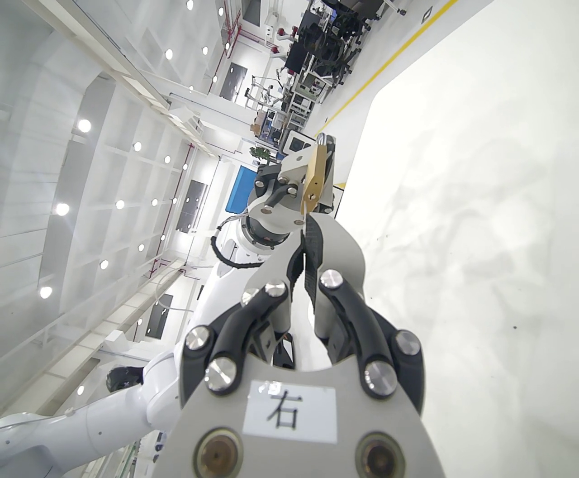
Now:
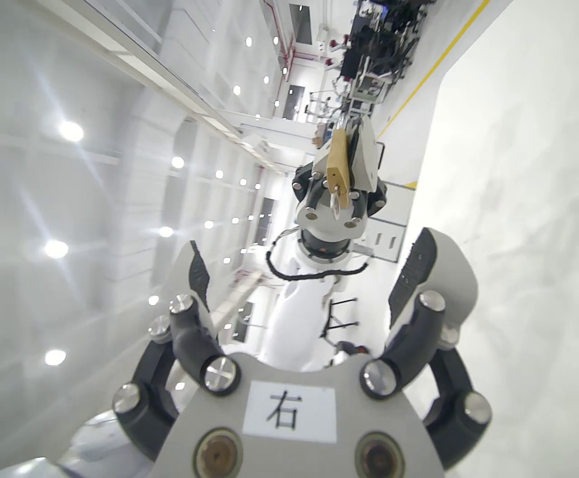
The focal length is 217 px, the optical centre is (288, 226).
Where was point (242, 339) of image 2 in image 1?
[158, 335]
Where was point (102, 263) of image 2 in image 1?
out of view
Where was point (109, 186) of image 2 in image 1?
out of view
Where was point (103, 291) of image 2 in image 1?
out of view
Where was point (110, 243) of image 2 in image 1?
out of view
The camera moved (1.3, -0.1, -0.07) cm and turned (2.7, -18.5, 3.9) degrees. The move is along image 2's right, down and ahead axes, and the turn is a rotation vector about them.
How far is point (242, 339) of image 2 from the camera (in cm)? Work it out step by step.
Same point in image 1: (158, 335)
Lens distortion: too large to triangulate
Depth ≈ 664.0 cm
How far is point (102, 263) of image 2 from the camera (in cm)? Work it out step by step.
Same point in image 1: out of view, so can't triangulate
Depth ≈ 370.3 cm
